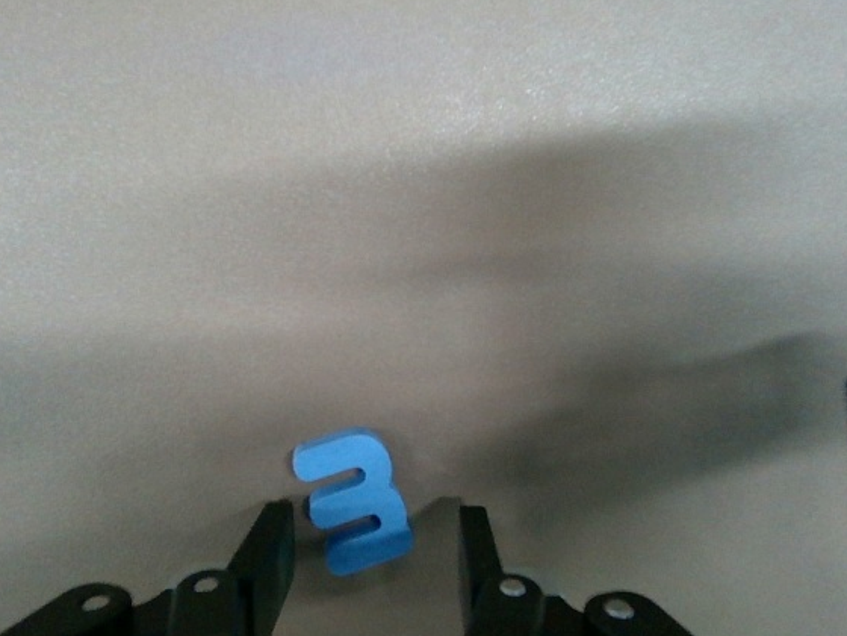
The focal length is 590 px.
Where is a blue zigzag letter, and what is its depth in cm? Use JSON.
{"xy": [368, 500], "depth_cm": 15.2}
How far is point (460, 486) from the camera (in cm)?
16.5
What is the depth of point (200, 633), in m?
0.095
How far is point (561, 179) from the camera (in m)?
0.158
